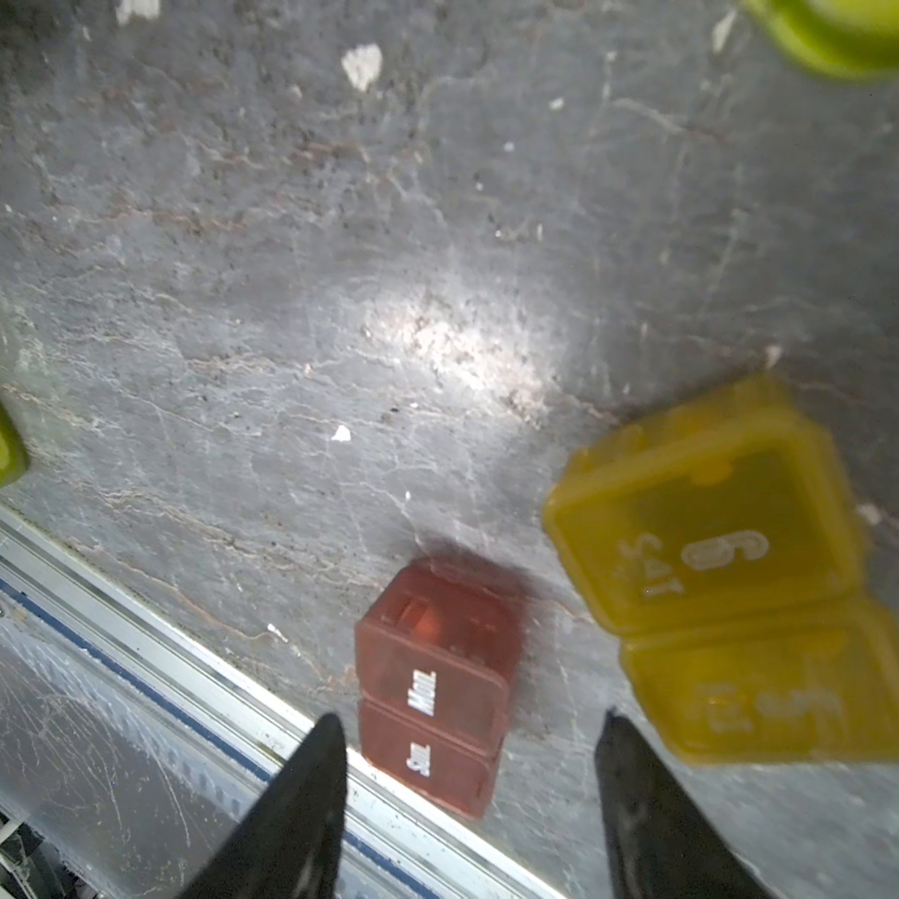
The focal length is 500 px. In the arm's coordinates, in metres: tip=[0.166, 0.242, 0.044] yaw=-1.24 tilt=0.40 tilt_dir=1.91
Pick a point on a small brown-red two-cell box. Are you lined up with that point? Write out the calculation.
Small brown-red two-cell box: pixel (433, 683)
Where the gripper would land: (540, 605)
Offset right in the picture ≈ -0.020 m
Offset up in the picture ≈ -0.013 m
Picture right, in the arm's axes = (cos(yaw), sin(yaw)) = (cos(-1.24), sin(-1.24)) = (0.325, -0.946)
Picture up, in the arm's axes = (-sin(yaw), cos(yaw)) = (0.946, 0.325)
Move = offset right × picture right + offset up × picture up = -0.020 × (0.325, -0.946) + (-0.013) × (0.946, 0.325) = (-0.019, 0.015) m
New position = tip + move = (0.166, 0.242) + (-0.019, 0.015) = (0.147, 0.257) m
Distance to move = √((-0.019)² + 0.015²) = 0.024 m
Lined up (within 0.02 m)? 0.024 ≥ 0.02, so no
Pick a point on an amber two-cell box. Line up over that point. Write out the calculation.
Amber two-cell box: pixel (721, 574)
Where the gripper would land: (540, 605)
Offset right in the picture ≈ 0.033 m
Offset up in the picture ≈ 0.038 m
Picture right, in the arm's axes = (cos(yaw), sin(yaw)) = (cos(-1.24), sin(-1.24)) = (0.325, -0.946)
Picture up, in the arm's axes = (-sin(yaw), cos(yaw)) = (0.946, 0.325)
Move = offset right × picture right + offset up × picture up = 0.033 × (0.325, -0.946) + 0.038 × (0.946, 0.325) = (0.047, -0.019) m
New position = tip + move = (0.166, 0.242) + (0.047, -0.019) = (0.213, 0.223) m
Distance to move = √(0.047² + (-0.019)²) = 0.051 m
Lined up before moving (within 0.02 m)? 0.051 ≥ 0.02, so no
